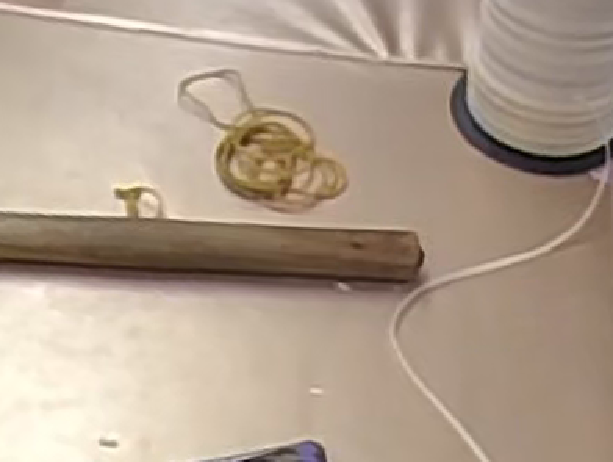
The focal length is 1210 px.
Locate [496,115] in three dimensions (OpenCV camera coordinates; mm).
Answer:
(99, -60, 630)

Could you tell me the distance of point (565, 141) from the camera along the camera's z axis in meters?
0.625

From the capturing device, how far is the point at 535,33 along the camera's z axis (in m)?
0.579

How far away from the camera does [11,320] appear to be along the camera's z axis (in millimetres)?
536

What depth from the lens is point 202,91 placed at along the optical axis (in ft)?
2.162

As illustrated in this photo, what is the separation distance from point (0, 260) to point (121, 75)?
163 millimetres

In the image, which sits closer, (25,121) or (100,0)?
(25,121)

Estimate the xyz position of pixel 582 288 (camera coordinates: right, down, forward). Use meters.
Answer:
(0.133, 0.028, 0.581)

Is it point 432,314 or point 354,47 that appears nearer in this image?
point 432,314

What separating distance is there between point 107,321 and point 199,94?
0.544 ft

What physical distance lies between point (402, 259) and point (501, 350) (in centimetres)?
6.1

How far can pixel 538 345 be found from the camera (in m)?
0.556

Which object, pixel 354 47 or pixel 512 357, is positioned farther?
pixel 354 47

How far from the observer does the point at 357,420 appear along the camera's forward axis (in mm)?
508

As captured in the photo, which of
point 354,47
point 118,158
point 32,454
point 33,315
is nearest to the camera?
point 32,454

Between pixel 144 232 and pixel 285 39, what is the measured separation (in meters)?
0.192

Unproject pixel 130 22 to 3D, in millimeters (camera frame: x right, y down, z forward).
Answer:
(-102, -121, 707)

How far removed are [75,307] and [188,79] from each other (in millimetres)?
171

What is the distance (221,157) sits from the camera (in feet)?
2.022

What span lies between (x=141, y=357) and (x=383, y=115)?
0.205 m

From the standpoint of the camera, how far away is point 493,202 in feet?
2.046

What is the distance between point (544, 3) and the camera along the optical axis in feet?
1.857

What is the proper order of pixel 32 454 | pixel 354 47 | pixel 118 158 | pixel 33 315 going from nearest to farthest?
pixel 32 454 < pixel 33 315 < pixel 118 158 < pixel 354 47
